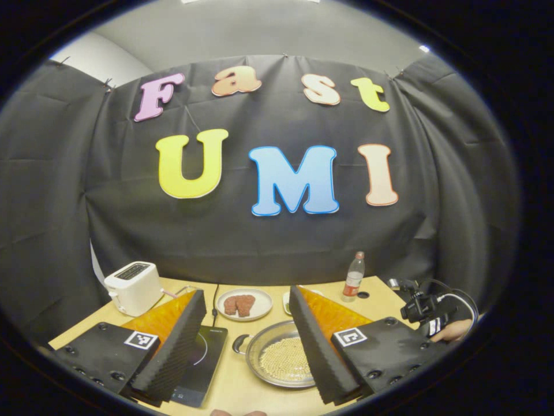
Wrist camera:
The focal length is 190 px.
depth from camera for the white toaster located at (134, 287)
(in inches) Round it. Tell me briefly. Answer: Looking through the camera, the white toaster located at (134, 287) is about 17 inches away.
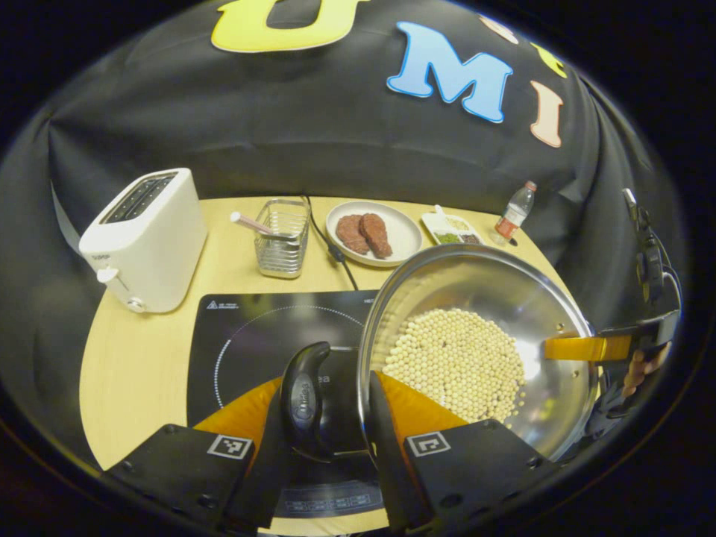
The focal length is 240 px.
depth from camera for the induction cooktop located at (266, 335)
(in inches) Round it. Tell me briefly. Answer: Looking through the camera, the induction cooktop located at (266, 335) is about 11 inches away.
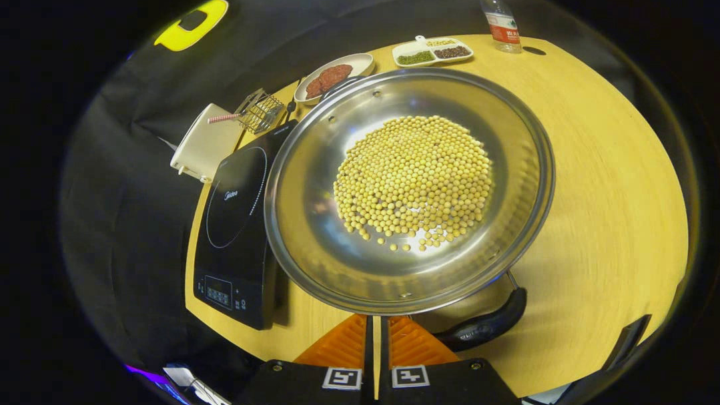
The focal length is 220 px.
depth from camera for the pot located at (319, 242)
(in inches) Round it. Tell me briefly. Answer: Looking through the camera, the pot located at (319, 242) is about 8 inches away.
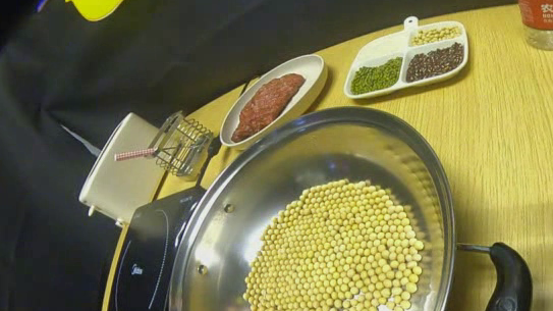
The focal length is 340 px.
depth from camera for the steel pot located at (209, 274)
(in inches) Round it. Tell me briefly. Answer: Looking through the camera, the steel pot located at (209, 274) is about 12 inches away.
